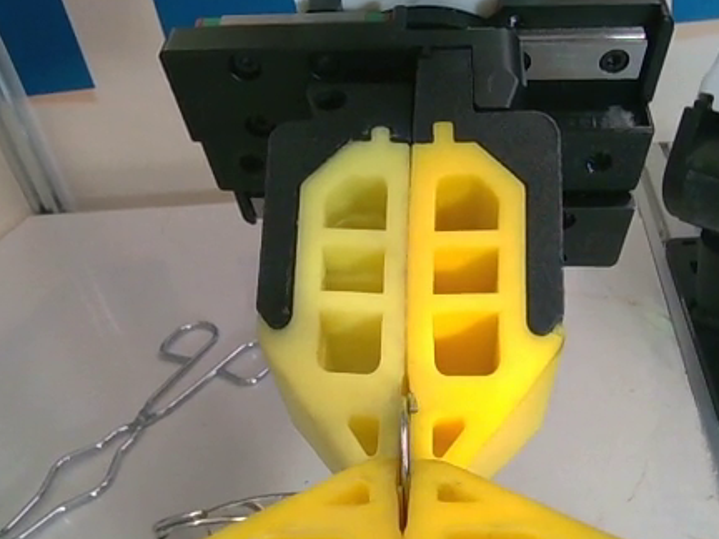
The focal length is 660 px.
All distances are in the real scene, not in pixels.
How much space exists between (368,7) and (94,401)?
1.404 ft

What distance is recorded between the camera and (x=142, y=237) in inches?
27.94

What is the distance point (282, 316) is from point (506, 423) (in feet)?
0.128

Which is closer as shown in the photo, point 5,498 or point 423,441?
point 423,441

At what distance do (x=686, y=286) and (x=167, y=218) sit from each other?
0.535 m

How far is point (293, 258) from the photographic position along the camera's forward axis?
4.31 inches

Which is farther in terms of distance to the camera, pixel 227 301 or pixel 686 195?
pixel 227 301

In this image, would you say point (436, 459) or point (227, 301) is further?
point (227, 301)

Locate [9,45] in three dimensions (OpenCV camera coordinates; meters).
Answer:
(-0.416, -0.267, 0.790)

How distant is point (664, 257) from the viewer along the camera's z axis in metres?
0.505

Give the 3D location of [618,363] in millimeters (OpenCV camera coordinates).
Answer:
(167, 61, 415)

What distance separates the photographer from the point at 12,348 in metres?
0.570

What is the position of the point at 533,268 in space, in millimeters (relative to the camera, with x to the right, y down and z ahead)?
(28, 0, 103)

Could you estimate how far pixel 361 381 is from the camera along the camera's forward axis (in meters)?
0.102

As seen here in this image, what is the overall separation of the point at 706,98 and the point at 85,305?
0.529 m

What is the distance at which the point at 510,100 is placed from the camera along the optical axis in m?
0.113

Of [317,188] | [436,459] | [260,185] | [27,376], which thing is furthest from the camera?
[27,376]

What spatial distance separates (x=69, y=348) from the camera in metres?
0.553

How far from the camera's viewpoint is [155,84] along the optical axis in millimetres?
775

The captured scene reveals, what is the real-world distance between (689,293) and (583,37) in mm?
384

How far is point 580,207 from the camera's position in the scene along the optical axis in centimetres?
14.9

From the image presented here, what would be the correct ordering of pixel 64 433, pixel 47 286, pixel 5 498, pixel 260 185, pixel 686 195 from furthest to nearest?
pixel 47 286 > pixel 64 433 > pixel 5 498 > pixel 686 195 > pixel 260 185

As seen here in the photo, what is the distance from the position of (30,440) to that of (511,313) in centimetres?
45.4
